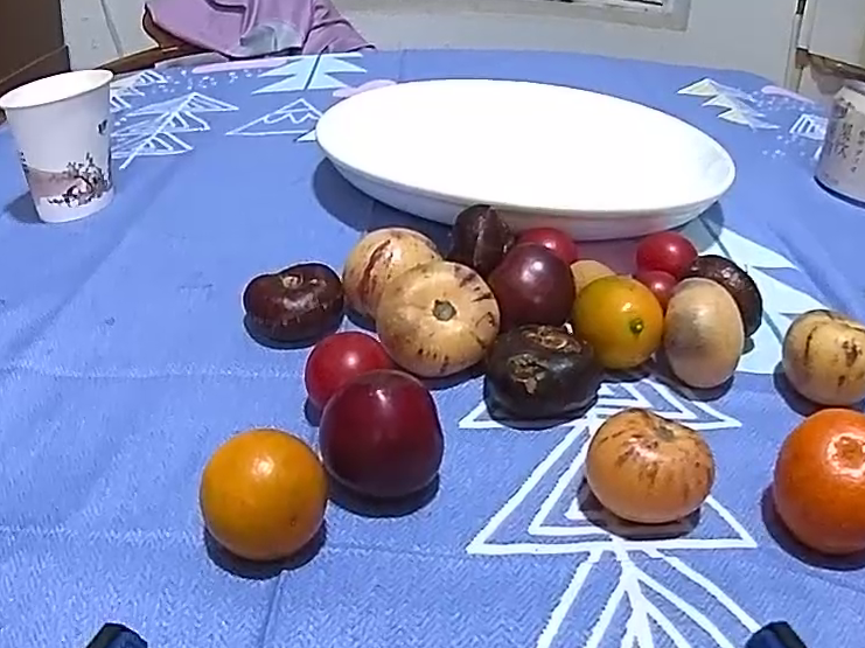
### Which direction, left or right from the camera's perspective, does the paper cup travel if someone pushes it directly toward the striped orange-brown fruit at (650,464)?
right

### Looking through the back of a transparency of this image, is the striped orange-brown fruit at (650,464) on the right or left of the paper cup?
left

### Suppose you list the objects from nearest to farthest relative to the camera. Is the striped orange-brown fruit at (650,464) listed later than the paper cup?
no

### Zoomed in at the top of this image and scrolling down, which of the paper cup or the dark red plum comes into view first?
the paper cup

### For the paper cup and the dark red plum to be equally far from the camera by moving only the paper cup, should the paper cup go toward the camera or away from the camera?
toward the camera

